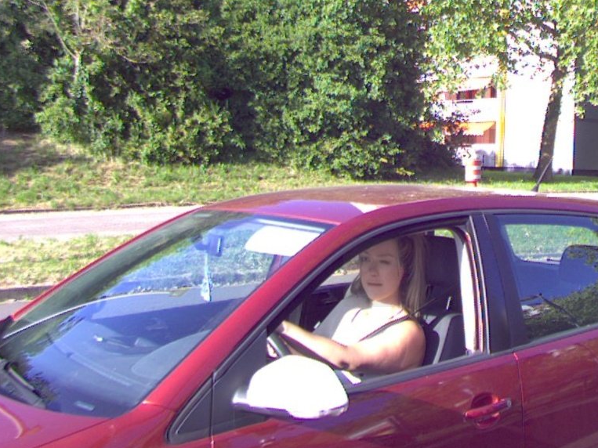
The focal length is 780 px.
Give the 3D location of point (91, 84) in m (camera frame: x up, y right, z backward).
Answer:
(3.36, -5.09, -20.07)

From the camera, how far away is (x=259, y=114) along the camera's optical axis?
22.1 meters

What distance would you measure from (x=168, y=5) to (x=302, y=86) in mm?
4568

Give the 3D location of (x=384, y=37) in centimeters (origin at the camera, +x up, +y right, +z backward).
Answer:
(526, 252, -2251)

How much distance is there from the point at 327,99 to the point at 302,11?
3.23 meters

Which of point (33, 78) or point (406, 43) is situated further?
point (406, 43)

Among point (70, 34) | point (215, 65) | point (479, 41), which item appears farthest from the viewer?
point (215, 65)

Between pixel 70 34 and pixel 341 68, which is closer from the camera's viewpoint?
pixel 70 34

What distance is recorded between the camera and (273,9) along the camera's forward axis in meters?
23.2

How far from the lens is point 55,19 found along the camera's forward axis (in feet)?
70.0

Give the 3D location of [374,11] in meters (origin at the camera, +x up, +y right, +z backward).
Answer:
(6.09, 2.25, -22.77)

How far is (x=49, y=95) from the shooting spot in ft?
67.0

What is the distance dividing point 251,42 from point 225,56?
817mm

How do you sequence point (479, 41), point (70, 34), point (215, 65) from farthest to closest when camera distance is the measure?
point (215, 65) > point (479, 41) > point (70, 34)

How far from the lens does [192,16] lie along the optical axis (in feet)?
67.6

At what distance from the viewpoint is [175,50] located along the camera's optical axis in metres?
21.5

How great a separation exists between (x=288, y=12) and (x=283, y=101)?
2.64 metres

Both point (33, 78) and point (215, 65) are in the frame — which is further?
point (215, 65)

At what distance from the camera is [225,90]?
2590 cm

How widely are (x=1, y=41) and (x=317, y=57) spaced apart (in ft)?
26.9

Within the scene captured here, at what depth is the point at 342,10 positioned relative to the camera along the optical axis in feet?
73.6

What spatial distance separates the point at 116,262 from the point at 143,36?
19.7 metres

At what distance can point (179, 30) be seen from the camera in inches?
856
